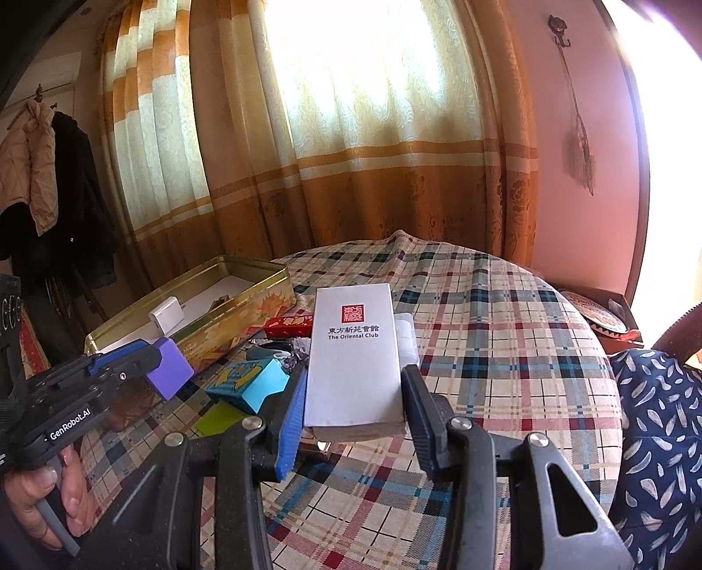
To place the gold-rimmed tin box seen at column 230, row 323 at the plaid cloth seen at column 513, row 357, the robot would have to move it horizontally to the right in the image.
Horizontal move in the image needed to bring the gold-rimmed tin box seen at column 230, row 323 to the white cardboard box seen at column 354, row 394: right.
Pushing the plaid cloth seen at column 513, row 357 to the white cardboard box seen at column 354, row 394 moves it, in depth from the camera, closer
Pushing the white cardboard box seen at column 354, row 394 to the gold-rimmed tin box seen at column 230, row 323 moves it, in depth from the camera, farther
